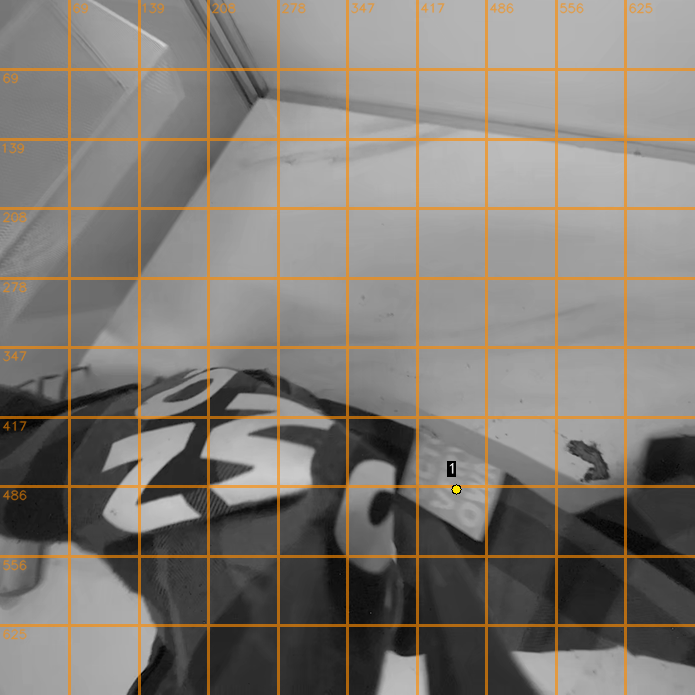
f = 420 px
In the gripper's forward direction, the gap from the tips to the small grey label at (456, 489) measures 14.4 centimeters.
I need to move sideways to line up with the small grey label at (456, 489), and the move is 6.4 centimeters right.
